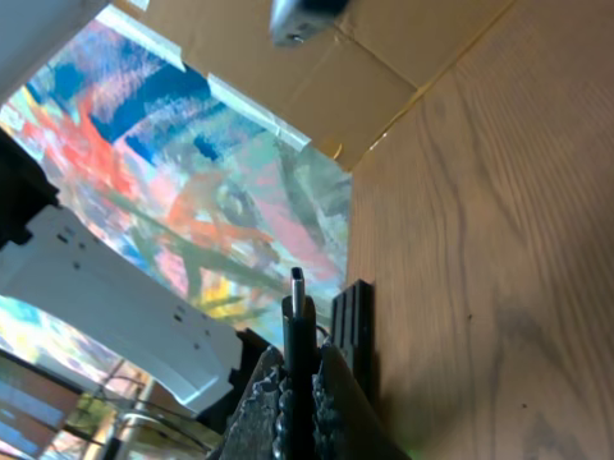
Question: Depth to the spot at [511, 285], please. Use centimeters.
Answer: approximately 36.4 centimeters

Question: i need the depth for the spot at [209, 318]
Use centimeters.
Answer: approximately 35.7 centimeters

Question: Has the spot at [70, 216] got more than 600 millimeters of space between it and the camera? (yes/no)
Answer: no

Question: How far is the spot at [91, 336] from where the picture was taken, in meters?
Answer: approximately 0.291 meters

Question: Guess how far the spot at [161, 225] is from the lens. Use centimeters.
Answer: approximately 109.2 centimeters

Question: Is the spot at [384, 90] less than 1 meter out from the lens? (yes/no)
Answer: yes

